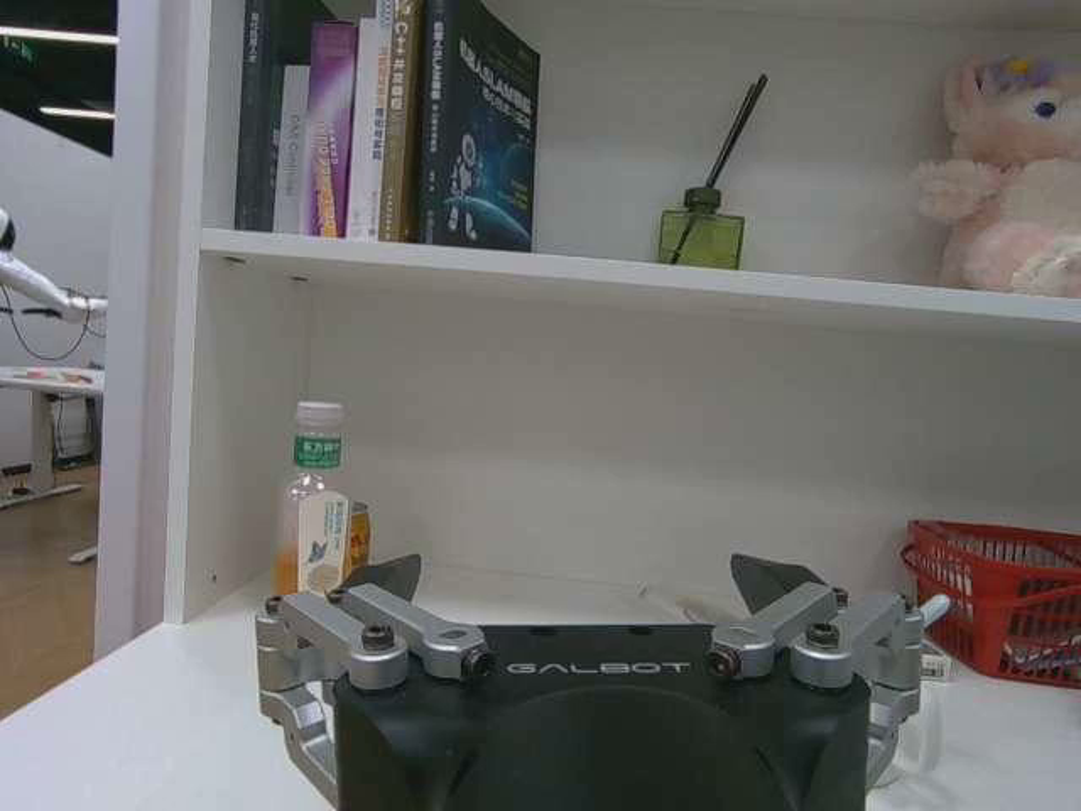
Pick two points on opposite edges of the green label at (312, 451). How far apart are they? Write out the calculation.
Physical span ≈ 3.8 cm
Edges: (294, 451), (340, 451)
Apparent span = 340 - 294 = 46 px
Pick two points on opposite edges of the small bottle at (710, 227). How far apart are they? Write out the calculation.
Physical span ≈ 8.5 cm
Edges: (661, 223), (741, 230)
Apparent span = sqrt((741 - 661)^2 + (230 - 223)^2) = 80 px
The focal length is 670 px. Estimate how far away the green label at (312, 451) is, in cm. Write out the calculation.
Distance from the camera = focal length * physical span / apparent span = 670 * 3.8 / 46 = 55.3 cm
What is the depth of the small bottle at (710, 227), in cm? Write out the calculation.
Distance from the camera = focal length * physical span / apparent span = 670 * 8.5 / 80 = 71.2 cm
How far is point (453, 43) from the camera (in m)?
0.584
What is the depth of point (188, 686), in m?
0.474
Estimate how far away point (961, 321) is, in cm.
57.1
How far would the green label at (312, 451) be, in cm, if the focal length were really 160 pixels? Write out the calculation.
Distance from the camera = focal length * physical span / apparent span = 160 * 3.8 / 46 = 13.2 cm
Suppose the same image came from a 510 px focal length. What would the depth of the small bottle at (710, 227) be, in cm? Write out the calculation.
Distance from the camera = focal length * physical span / apparent span = 510 * 8.5 / 80 = 54.2 cm
